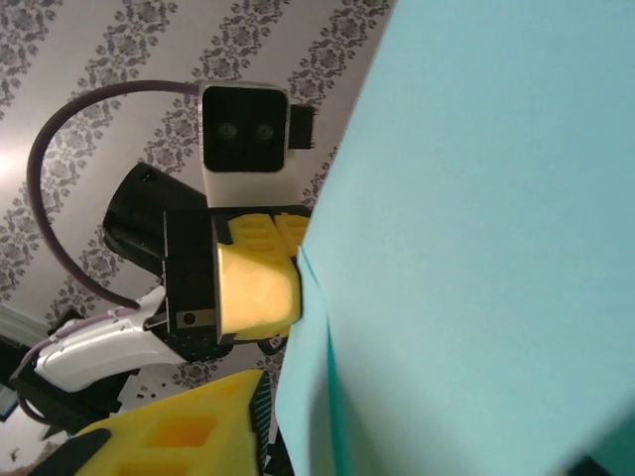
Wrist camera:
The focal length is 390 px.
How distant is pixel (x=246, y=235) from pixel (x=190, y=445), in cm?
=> Approximately 9.9 centimeters.
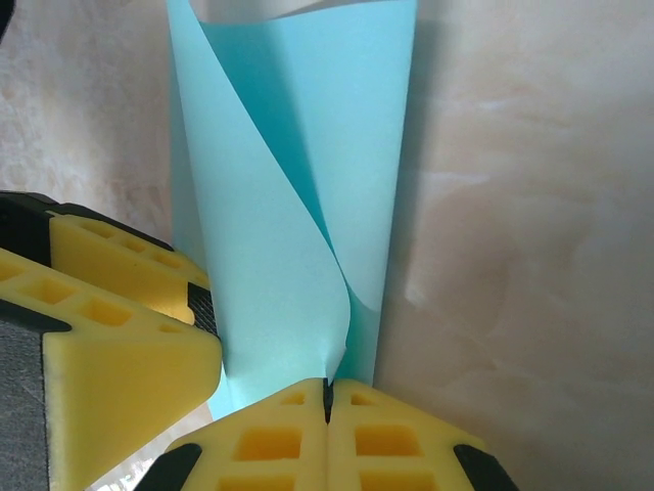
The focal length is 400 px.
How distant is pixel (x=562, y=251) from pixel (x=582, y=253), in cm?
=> Approximately 0.3 centimeters.
